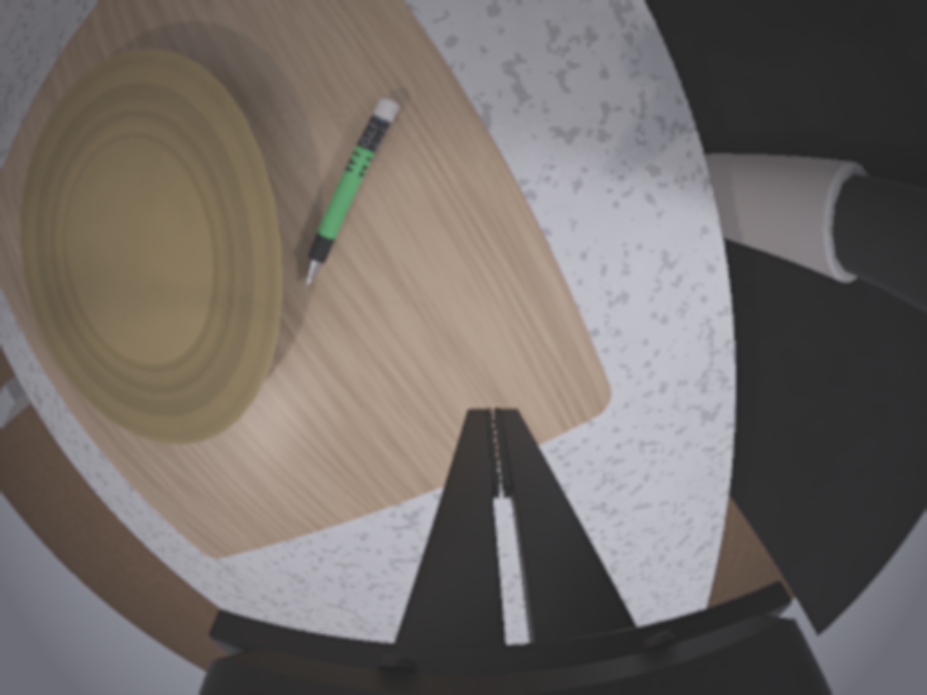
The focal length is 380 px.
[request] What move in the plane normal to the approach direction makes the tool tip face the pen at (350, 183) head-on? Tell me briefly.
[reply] Roughly 61 mm to the left and 69 mm up.
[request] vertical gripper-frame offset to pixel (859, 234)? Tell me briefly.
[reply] Around 73 mm up, I think.
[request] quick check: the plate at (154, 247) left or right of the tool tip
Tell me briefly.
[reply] Left, I think.
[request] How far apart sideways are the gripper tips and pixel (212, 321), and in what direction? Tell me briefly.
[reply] 155 mm to the left or so.
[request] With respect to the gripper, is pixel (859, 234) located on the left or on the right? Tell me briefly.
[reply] Right, that's it.
